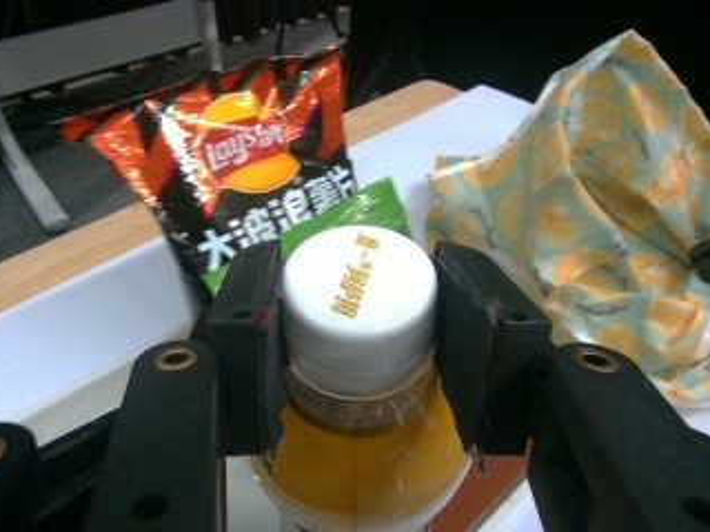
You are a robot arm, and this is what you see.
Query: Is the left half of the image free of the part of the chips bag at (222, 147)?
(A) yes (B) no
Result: B
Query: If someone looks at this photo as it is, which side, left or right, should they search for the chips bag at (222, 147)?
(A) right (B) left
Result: B
